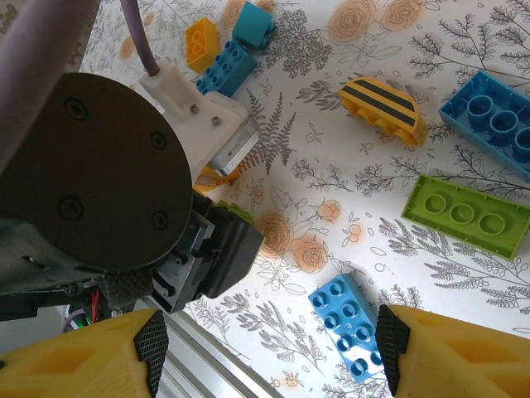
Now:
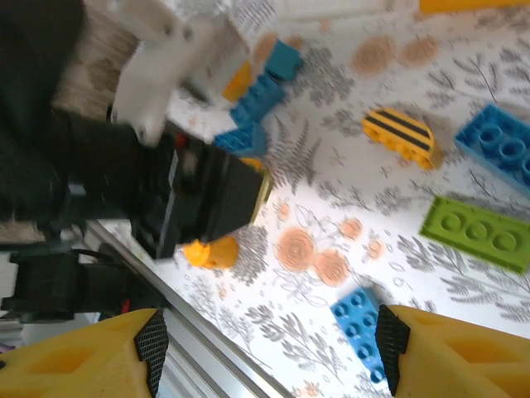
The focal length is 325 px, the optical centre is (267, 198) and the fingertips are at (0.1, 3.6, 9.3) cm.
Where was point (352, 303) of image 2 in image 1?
[331, 292]
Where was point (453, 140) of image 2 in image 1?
[439, 112]
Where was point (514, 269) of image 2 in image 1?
[502, 253]
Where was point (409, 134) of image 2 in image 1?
[391, 106]
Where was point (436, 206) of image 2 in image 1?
[420, 186]
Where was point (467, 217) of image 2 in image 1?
[453, 197]
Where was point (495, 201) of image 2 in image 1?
[483, 179]
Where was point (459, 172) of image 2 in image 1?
[444, 148]
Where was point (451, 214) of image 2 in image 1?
[436, 194]
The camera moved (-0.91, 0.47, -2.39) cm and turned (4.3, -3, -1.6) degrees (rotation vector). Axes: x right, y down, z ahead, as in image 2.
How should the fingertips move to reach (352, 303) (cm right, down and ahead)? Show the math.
Match in image 1: (331, 292)
Lens distortion: small
With the camera's turn undone = (331, 292) rotated by (-4.3, 3, 1.6) degrees = (348, 322)
Parallax in y = 322 - 303 = 19 px
Pixels from centre = 322 - 198 = 124 px
Depth = (focal length · move down - pixels from centre · move ahead) / parallax = (325 · 0.47 - 124 · (-2.39)) / 19 = (152.75 - (-296.36)) / 19 = 449.11 / 19 = 23.6 cm
Right of the camera = (x - centre x) · depth / focal length = (352 - 267) · 23.6 / 325 = 6.2 cm
Down from the camera = (y - centre y) · depth / focal length = (303 - 198) · 23.6 / 325 = 7.6 cm
Offset = (right, down, depth) - fingertips = (6.2, 7.6, 23.6) - (0.1, 3.6, 9.3) = (6.1, 4.0, 14.3) cm
If I closed now, would that point be between the fingertips? no
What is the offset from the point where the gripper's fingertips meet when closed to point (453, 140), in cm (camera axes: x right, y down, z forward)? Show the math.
Match in image 1: (439, 112)
Lens distortion: small
With the camera's turn undone = (439, 112) rotated by (-4.3, 3, 1.6) degrees = (460, 141)
Parallax in x = 460 - 453 = 7 px, too small to triangulate
Estimated depth ≈ 22.2 cm
Right of the camera ≈ 12.9 cm
Down from the camera ≈ -4.0 cm
Offset = (right, down, depth) - fingertips = (12.9, -4.0, 22.2) - (0.1, 3.6, 9.3) = (12.8, -7.6, 12.9) cm
If I closed now, would that point be between the fingertips? no
